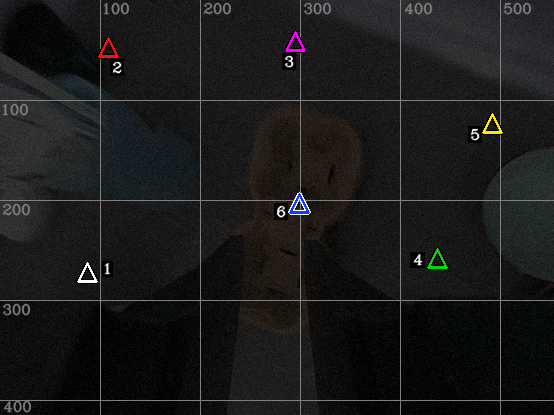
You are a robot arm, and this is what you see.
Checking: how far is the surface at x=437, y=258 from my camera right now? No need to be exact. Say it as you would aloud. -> thirty-four centimetres
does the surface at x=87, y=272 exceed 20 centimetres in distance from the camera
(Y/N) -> Y
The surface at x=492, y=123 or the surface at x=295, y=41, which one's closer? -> the surface at x=492, y=123
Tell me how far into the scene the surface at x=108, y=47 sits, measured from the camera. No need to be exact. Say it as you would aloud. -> fifty-two centimetres
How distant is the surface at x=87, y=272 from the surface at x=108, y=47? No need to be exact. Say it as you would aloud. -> thirty-four centimetres
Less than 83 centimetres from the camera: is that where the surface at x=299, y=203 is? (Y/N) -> Y
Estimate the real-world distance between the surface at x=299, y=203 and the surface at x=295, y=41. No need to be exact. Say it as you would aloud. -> twenty-two centimetres
